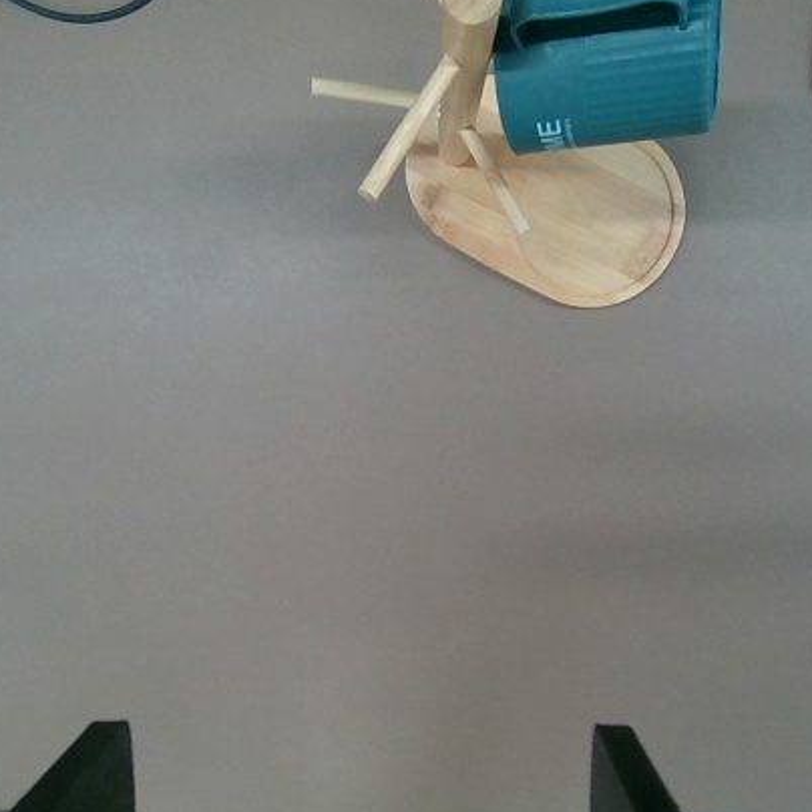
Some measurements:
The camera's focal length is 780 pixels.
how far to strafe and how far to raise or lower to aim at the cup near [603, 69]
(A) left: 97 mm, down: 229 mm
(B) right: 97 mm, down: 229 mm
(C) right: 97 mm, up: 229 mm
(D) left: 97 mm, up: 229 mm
(C) right: 97 mm, up: 229 mm
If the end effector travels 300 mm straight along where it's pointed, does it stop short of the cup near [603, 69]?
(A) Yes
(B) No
(B) No
